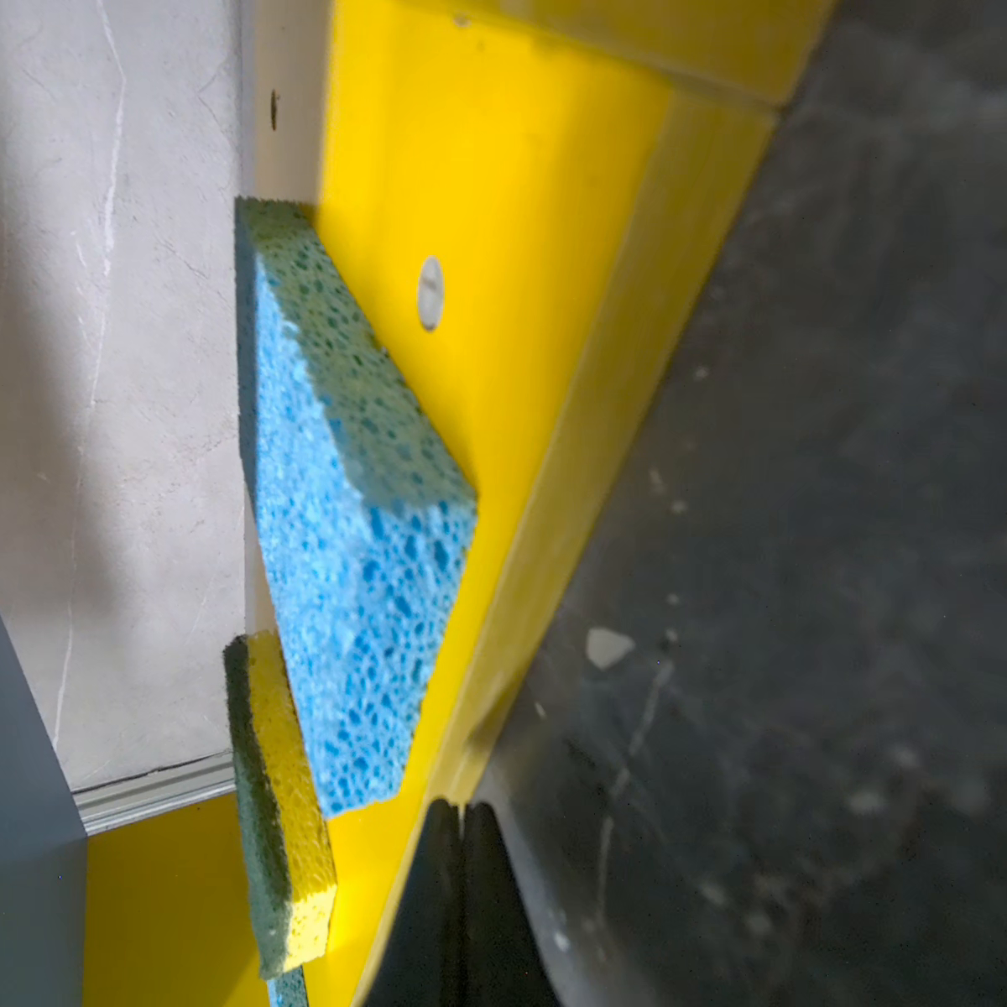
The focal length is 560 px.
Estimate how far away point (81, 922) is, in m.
0.369
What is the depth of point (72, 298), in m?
0.357
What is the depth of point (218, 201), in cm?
35.5
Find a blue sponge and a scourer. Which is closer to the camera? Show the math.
Blue sponge: at (357, 484), depth ≈ 7.4 cm
Scourer: at (284, 844), depth ≈ 18.8 cm
Compare the depths: 7.4 < 18.8
Answer: blue sponge
